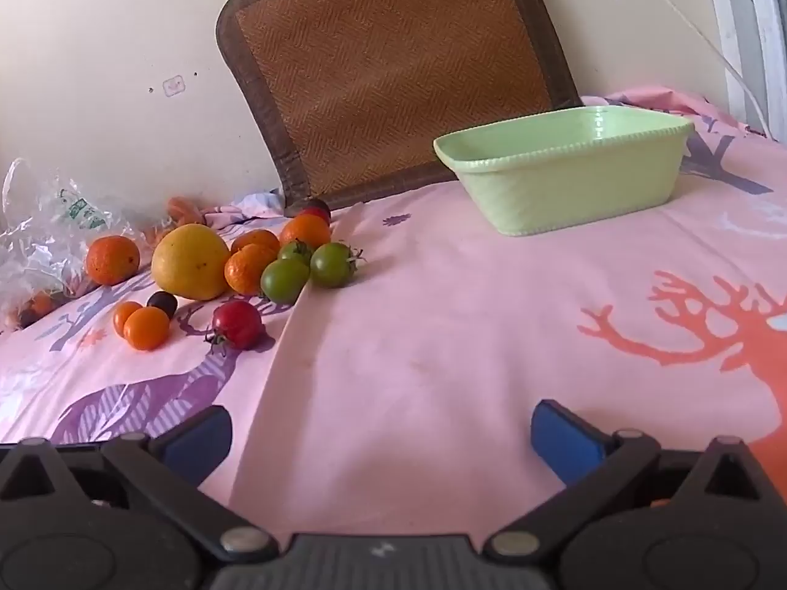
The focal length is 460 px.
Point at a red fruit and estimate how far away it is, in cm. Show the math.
Position in the image: (238, 323)
Opposite edges: (215, 309), (261, 336)
Apparent span = sqrt((261 - 215)^2 + (336 - 309)^2) = 53 px
Physical span ≈ 3.0 cm
Depth = focal length * physical span / apparent span = 460 * 3.0 / 53 = 26.0 cm
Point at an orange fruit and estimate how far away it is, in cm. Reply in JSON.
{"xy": [146, 329], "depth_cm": 28.3}
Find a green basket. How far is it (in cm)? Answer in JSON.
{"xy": [548, 171], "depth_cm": 23.8}
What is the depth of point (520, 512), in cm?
12.0
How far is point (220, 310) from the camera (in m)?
0.25
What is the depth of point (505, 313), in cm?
20.8
